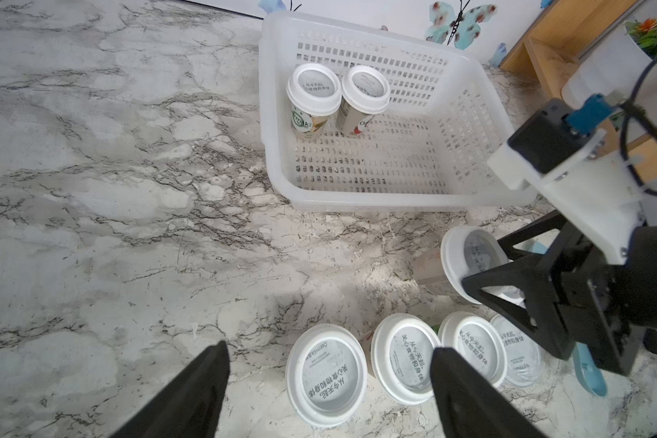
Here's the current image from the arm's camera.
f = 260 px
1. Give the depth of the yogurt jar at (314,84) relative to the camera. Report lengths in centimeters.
Approximately 33.9 centimeters
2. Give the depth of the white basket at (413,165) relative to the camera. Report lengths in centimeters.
Approximately 43.1 centimeters
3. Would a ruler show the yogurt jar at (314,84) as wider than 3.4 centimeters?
Yes
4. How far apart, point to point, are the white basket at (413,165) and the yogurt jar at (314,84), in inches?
Approximately 8.1 inches
